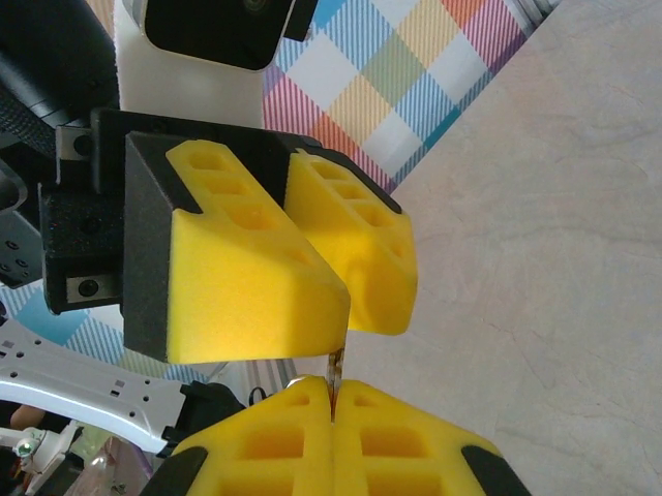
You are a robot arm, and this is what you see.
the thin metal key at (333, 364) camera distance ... 86 mm
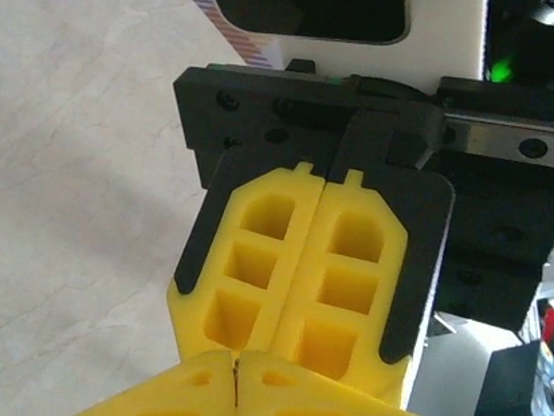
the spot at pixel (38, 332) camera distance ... 343 mm
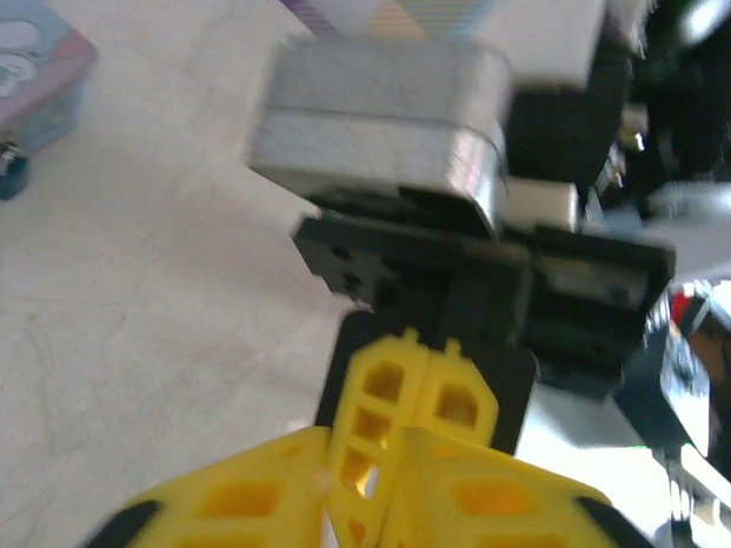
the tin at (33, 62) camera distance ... 284 mm
